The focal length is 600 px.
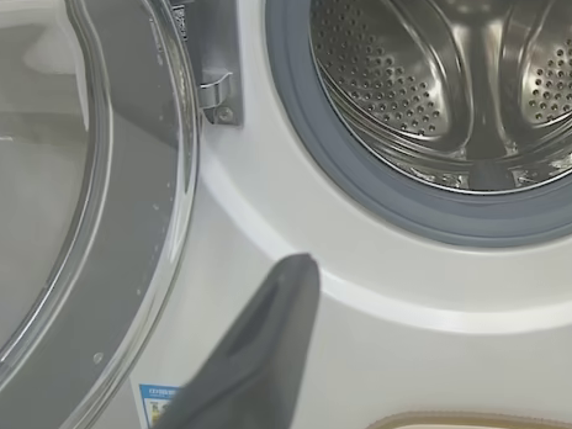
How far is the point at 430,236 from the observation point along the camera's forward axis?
1.663 feet

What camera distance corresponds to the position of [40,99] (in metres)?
0.33

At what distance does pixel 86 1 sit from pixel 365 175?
0.25m

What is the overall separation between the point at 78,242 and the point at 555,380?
41.8 centimetres

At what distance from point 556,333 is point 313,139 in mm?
273

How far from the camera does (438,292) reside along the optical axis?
53.1 cm

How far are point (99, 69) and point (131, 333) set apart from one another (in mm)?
128

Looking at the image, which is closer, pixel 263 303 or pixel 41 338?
pixel 263 303

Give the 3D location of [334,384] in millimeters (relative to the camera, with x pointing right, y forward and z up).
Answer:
(45, 579, -159)

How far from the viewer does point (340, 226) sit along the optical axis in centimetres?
52.0

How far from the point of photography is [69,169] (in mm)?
354

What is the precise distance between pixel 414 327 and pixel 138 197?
28.6cm

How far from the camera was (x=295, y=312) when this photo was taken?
0.10 m

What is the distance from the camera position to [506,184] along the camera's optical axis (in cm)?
49.4

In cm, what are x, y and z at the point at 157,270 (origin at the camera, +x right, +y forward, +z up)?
(-5.9, 32.2, -2.7)

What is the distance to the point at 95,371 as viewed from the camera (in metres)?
0.33

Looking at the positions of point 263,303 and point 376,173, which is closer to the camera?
point 263,303

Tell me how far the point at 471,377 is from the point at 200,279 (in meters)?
0.26

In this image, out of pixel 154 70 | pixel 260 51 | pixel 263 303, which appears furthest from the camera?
pixel 260 51

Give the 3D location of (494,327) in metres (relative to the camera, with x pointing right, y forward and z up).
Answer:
(0.183, 0.521, -0.103)

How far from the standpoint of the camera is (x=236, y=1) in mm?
444

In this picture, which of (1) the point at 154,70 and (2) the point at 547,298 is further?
(2) the point at 547,298

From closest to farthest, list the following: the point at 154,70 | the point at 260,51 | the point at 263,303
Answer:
1. the point at 263,303
2. the point at 154,70
3. the point at 260,51
